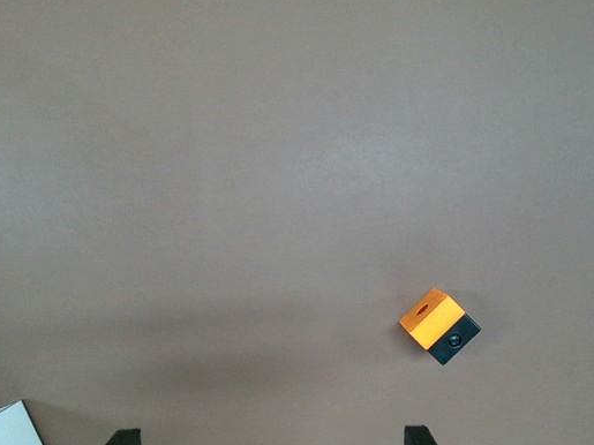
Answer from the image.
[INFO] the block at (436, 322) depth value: 58.5 centimetres
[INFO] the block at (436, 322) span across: 8.8 centimetres
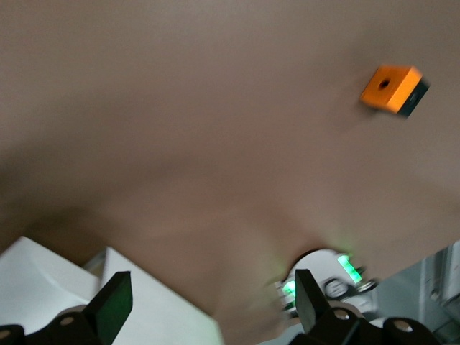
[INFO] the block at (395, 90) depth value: 50.2 centimetres
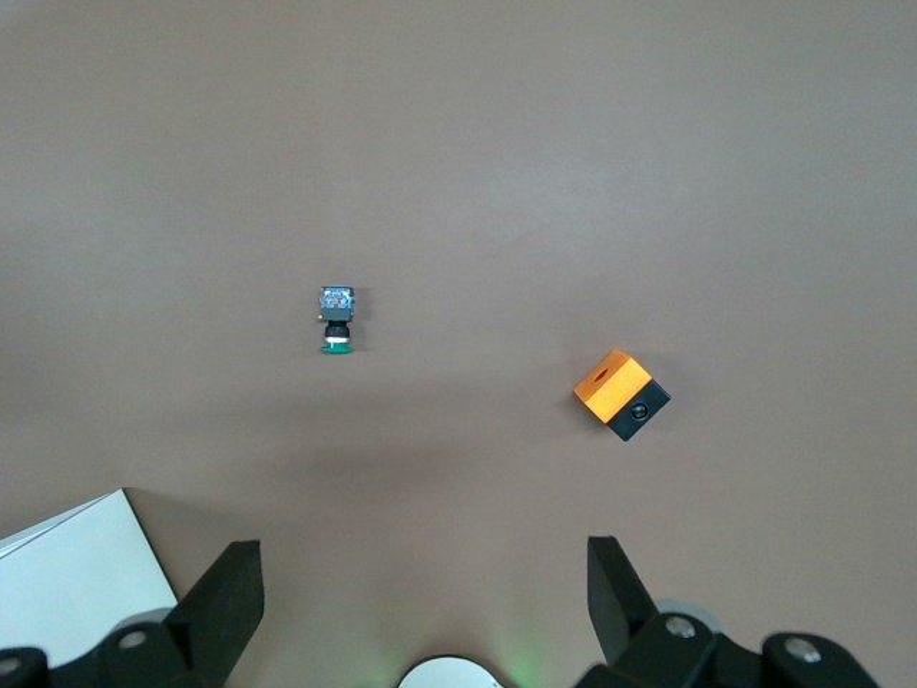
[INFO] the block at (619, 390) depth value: 60.3 centimetres
